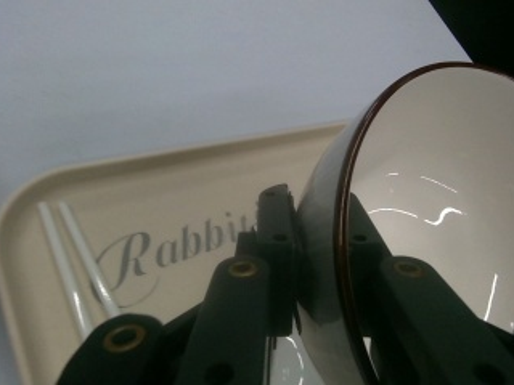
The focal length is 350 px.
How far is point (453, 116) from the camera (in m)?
0.14
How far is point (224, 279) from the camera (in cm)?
6.8
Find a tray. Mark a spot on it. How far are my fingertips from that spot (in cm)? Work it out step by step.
Where the fingertips would meet: pixel (301, 215), depth ≈ 11.4 cm
Tray: pixel (164, 204), depth ≈ 18.3 cm
Ahead = object depth − fingertip depth = 18.3 − 11.4 = 6.9 cm
Right of the fingertips ≈ -6.6 cm
Down from the fingertips ≈ -0.1 cm
Total distance = √(ahead² + right² + down²) = √(6.9² + (-6.6)² + (-0.1)²) = 9.5 cm
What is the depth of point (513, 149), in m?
0.15
